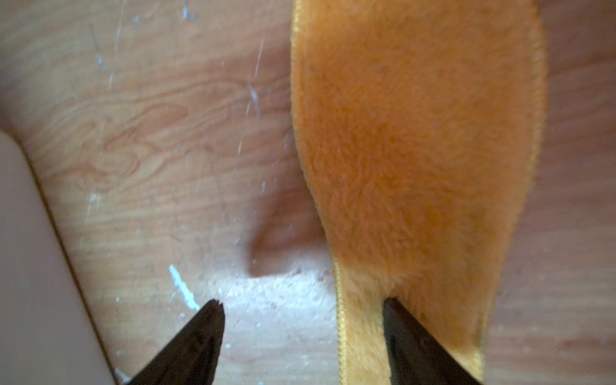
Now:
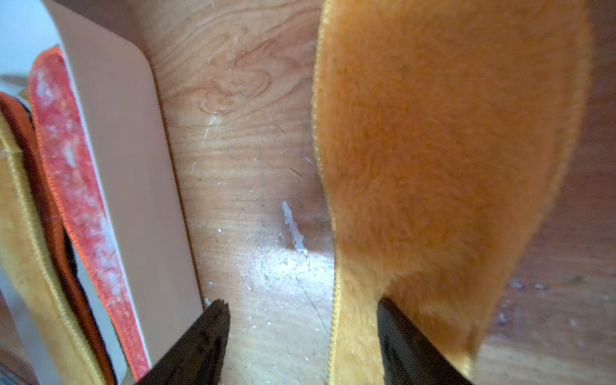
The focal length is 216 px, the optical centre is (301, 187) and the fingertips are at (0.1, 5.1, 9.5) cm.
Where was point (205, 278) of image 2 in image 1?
[111, 348]
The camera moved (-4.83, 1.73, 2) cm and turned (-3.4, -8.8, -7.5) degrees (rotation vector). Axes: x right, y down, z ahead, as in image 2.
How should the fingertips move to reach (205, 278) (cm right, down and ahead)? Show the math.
Match in image 1: (111, 348)
Lens distortion: small
With the camera's turn undone = (111, 348) rotated by (3.4, 8.8, 7.5) degrees = (153, 292)
Parallax in x = 153 − 205 = -52 px
Pixels from centre = 153 − 301 = -148 px
Depth = (focal length × move right − pixels from centre × move ahead) ÷ parallax = (216 × (-4.83) − (-148) × 2) ÷ (-52) = (-1043.28 − (-296)) ÷ (-52) = -747.28 ÷ (-52) = 14.4 cm
Right of the camera ≈ -6.3 cm
Down from the camera ≈ 5.6 cm
Offset = (right, down, depth) − fingertips = (-6.3, 5.6, 14.4) − (0.1, 5.1, 9.5) = (-6.4, 0.5, 4.9) cm
Between the fingers? no
